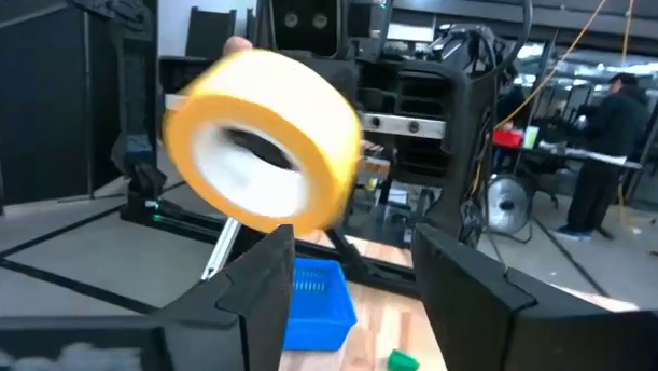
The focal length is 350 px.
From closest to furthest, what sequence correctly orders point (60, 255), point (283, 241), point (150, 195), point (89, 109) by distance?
point (283, 241) → point (150, 195) → point (60, 255) → point (89, 109)

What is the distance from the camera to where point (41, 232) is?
214.3 cm

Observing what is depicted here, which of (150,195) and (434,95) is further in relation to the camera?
(150,195)

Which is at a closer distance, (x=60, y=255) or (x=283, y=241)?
(x=283, y=241)

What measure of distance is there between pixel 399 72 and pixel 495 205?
336.2 centimetres

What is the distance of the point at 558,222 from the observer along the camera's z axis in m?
3.826

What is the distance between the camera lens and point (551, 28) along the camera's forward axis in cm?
353.4

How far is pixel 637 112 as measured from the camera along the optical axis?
3.293 m

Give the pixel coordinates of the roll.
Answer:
[259,137]

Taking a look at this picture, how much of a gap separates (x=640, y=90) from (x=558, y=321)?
4604 mm

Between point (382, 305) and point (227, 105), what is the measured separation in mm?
532

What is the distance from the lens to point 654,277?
2.847 m

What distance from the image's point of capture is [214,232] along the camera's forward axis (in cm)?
69.2

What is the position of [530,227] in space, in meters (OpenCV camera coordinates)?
(2.043, 0.420, 3.553)

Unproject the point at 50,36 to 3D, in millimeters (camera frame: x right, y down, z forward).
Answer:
(-1843, -985, 2283)

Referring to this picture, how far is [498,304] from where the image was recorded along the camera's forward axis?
0.063 meters

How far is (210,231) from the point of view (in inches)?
27.31

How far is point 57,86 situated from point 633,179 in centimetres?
561.7
